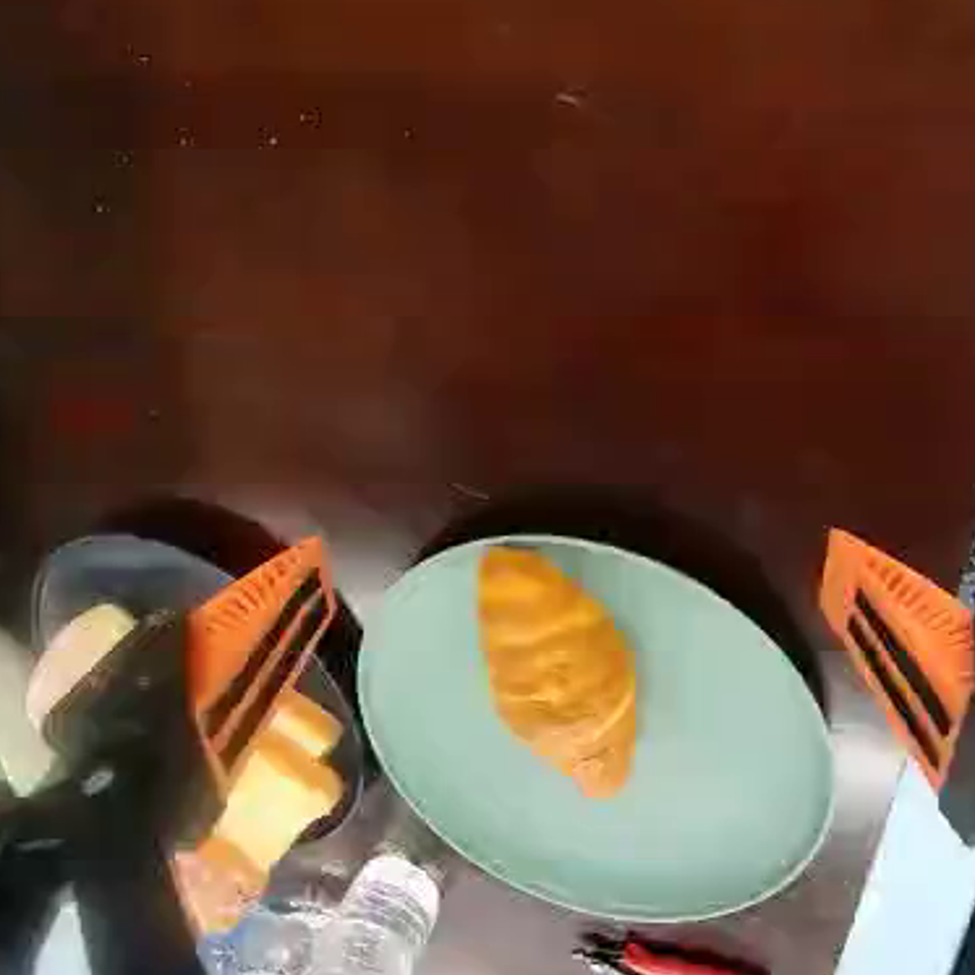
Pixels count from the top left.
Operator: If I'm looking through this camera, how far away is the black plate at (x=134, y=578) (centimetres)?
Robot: It's about 38.4 centimetres away.
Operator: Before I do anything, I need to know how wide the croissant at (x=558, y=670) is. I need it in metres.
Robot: Just about 0.067 metres.
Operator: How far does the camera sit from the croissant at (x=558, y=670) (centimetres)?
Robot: Maybe 27.4 centimetres.
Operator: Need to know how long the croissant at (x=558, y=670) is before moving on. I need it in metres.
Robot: around 0.096 metres
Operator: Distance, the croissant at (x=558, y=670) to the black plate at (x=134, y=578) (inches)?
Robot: About 11.3 inches, straight-line.
